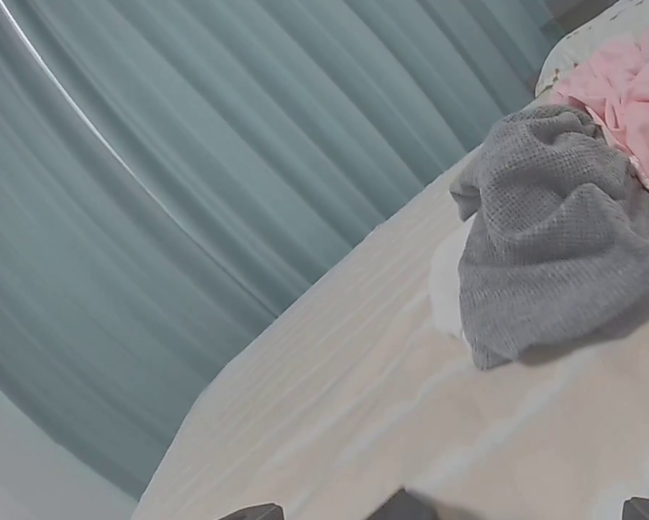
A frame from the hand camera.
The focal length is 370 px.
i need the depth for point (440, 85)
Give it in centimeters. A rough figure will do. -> 125
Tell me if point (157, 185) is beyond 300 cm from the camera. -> No
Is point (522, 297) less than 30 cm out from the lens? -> Yes
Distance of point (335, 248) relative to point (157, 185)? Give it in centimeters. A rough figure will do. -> 73
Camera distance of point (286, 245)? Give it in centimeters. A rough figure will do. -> 147
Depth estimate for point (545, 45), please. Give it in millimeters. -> 1195
